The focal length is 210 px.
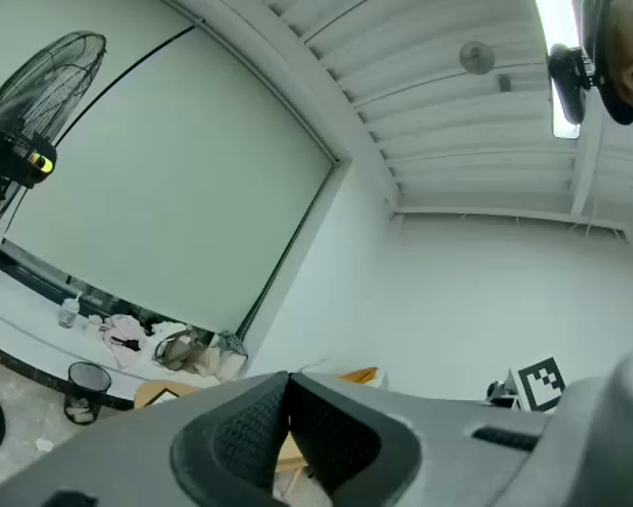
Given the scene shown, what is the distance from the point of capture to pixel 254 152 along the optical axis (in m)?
1.413

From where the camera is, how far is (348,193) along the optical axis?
74.33 inches

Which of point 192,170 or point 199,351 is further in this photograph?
point 192,170

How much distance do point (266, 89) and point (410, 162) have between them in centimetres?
150.5

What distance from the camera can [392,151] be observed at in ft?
6.566

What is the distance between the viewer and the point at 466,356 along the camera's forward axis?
1407 millimetres

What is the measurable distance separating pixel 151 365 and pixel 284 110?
6.815ft

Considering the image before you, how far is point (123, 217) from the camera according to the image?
857 mm

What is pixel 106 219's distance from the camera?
30.80 inches

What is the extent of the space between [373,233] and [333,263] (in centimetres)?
70.2

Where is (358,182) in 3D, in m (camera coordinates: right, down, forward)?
(0.412, -0.684, 1.987)

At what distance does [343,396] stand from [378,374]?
1697mm

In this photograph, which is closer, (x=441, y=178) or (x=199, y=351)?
(x=199, y=351)

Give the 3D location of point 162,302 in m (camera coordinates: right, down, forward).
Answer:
(-0.973, 0.299, 1.065)

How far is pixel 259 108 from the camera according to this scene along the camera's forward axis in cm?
139.1

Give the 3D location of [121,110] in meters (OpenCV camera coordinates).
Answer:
(-1.065, -0.872, 0.748)

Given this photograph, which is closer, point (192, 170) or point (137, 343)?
point (137, 343)

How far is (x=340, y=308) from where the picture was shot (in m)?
1.983

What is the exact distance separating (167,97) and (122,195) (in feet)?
2.230

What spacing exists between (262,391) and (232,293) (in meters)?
1.511

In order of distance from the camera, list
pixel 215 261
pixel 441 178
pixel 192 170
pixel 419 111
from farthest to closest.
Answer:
pixel 441 178
pixel 419 111
pixel 215 261
pixel 192 170

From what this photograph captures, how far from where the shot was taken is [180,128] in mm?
1020

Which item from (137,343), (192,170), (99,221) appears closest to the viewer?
(99,221)
